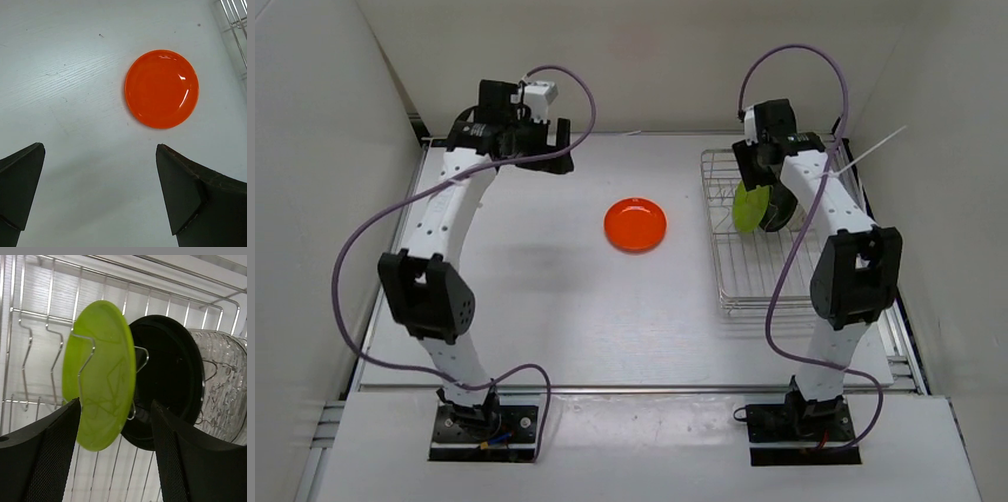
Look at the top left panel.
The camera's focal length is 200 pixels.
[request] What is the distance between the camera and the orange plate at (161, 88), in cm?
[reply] around 39.6 centimetres
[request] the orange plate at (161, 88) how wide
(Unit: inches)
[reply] around 6.0 inches
